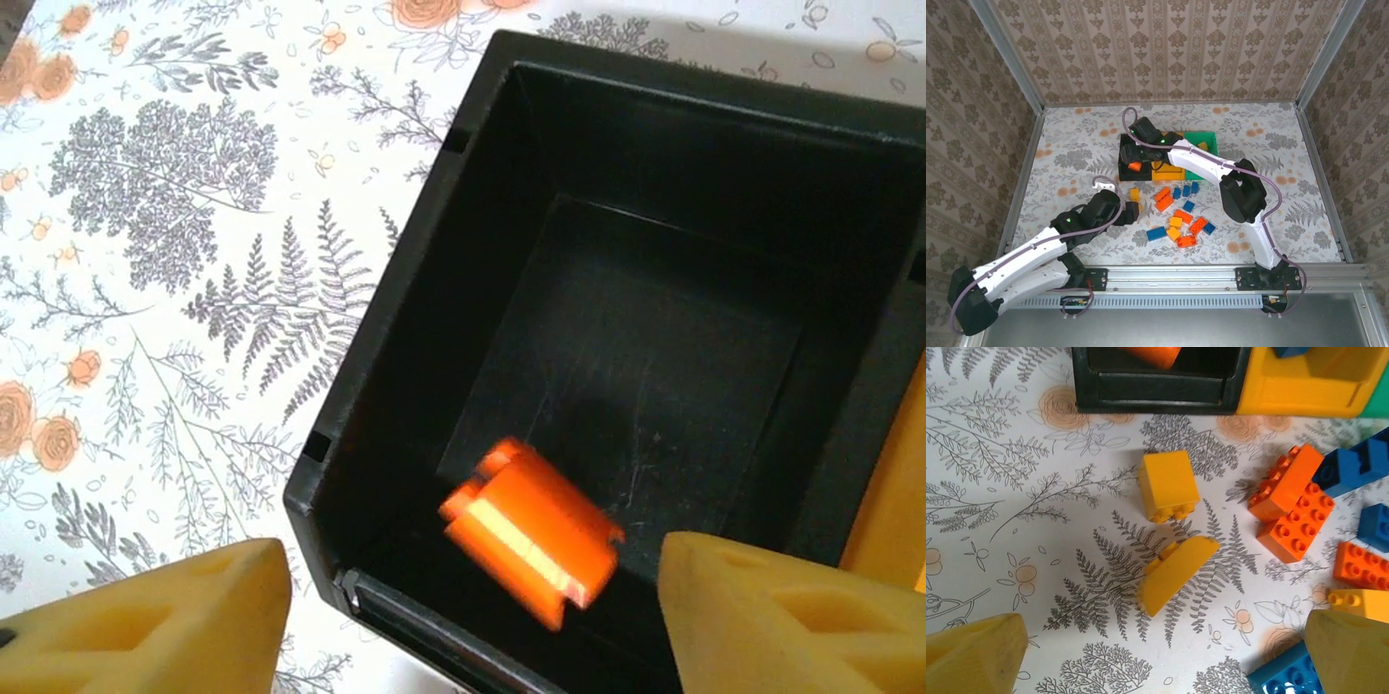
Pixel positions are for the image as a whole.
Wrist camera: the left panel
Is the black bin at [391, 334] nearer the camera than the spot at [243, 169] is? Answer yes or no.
yes

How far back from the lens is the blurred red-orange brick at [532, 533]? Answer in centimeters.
15.2

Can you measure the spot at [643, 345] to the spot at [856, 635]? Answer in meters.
0.146

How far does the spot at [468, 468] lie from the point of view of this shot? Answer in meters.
0.211

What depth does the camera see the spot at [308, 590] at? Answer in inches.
8.8

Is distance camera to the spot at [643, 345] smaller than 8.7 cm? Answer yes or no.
no

